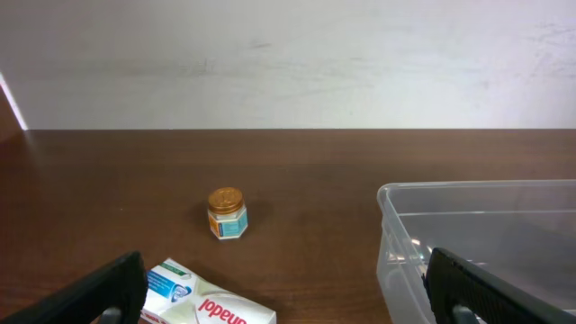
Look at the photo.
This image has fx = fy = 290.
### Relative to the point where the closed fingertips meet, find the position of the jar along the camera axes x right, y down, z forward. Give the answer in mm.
(-67, 16, 229)

